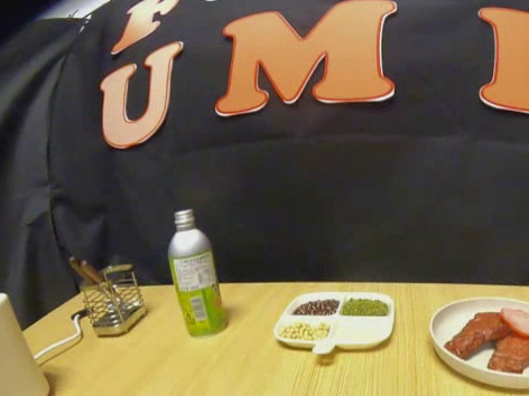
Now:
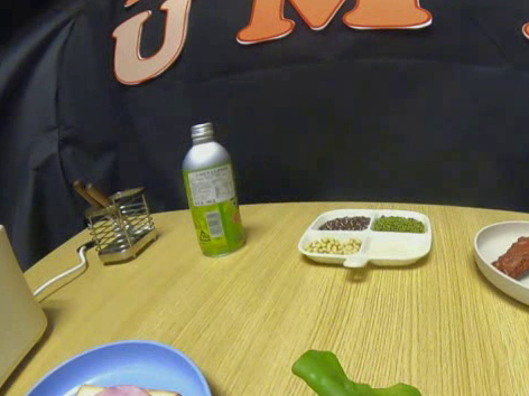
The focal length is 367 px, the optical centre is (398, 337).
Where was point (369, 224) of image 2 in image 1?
[338, 307]
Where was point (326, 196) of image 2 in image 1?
[300, 274]
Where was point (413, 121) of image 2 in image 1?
[378, 200]
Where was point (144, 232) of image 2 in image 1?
[134, 308]
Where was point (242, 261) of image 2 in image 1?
[224, 343]
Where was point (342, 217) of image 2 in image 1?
[314, 301]
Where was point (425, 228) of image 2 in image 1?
[388, 311]
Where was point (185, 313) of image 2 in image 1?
[175, 390]
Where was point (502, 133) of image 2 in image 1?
[461, 207]
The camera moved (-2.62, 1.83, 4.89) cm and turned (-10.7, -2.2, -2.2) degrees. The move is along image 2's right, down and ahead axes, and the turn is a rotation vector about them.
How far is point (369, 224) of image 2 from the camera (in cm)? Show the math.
In image 1: (338, 307)
Lens distortion: too large to triangulate
Depth: about 47.0 cm
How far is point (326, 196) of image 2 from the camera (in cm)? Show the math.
In image 1: (300, 274)
Lens distortion: too large to triangulate
Depth: about 66.5 cm
